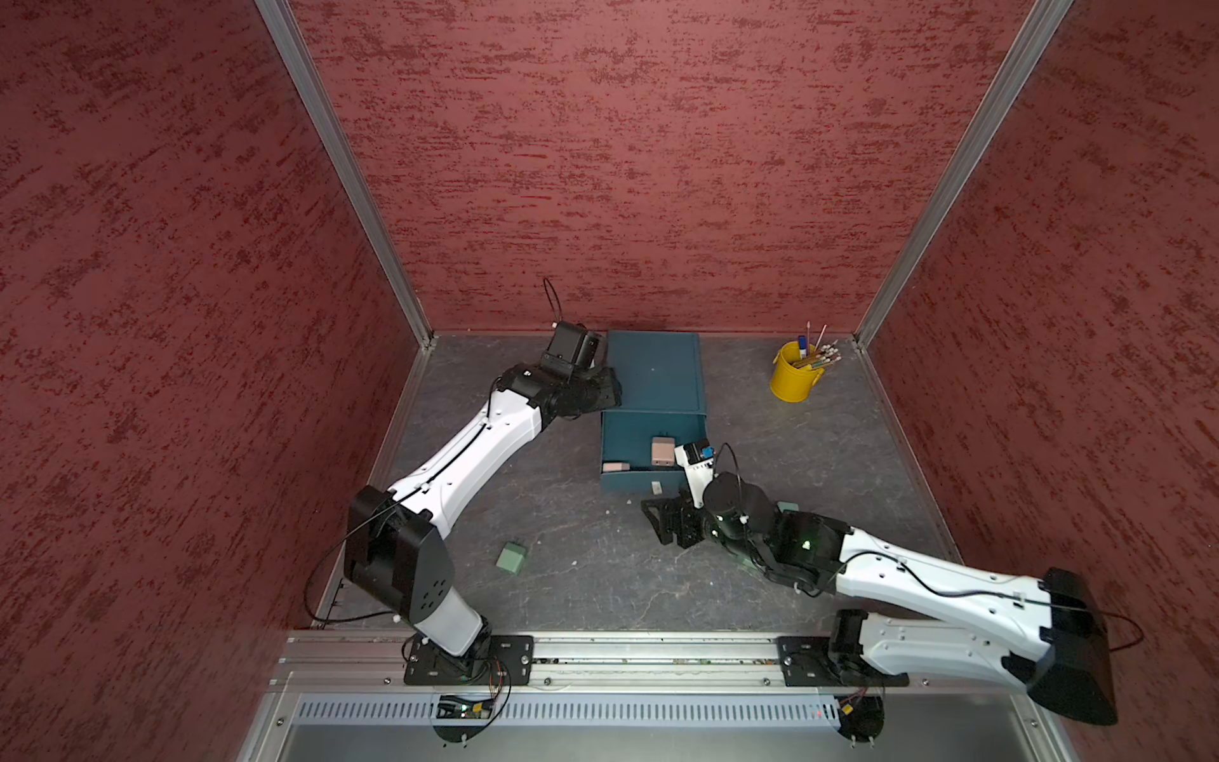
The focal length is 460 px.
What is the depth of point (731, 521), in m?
0.547
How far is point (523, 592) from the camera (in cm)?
82.9
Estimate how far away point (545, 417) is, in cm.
57.9
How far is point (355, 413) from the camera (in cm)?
95.5
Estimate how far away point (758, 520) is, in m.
0.535
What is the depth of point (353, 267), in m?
0.953
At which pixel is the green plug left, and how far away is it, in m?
(512, 558), 0.842 m
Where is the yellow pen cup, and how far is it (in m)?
(791, 383), 1.059 m
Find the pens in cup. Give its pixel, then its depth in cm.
(819, 354), 97.3 cm
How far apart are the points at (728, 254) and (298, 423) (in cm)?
92.9
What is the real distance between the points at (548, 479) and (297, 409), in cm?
46.7
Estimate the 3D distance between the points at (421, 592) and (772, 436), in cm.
80.1
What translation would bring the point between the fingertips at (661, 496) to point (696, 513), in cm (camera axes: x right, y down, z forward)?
4.1, -0.2, -9.8
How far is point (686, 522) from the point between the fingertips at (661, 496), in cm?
10.6
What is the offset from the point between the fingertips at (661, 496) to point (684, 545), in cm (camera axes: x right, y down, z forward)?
2.4, 4.1, -10.3
